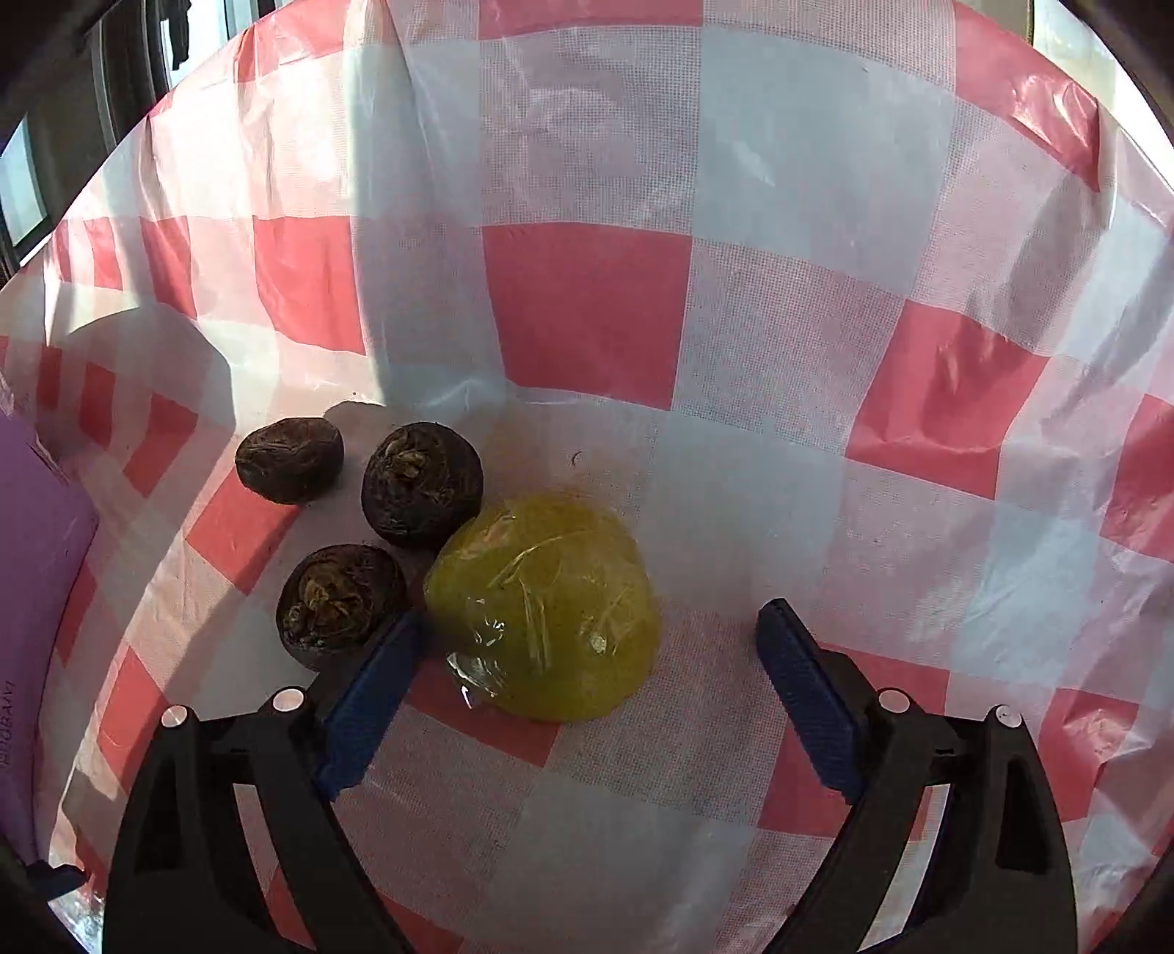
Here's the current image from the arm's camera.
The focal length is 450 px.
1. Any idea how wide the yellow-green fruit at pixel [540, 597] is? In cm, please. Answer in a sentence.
The estimated width of the yellow-green fruit at pixel [540, 597] is 5.1 centimetres.
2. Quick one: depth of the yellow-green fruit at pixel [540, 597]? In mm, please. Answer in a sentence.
The distance from the camera to the yellow-green fruit at pixel [540, 597] is 93 millimetres.
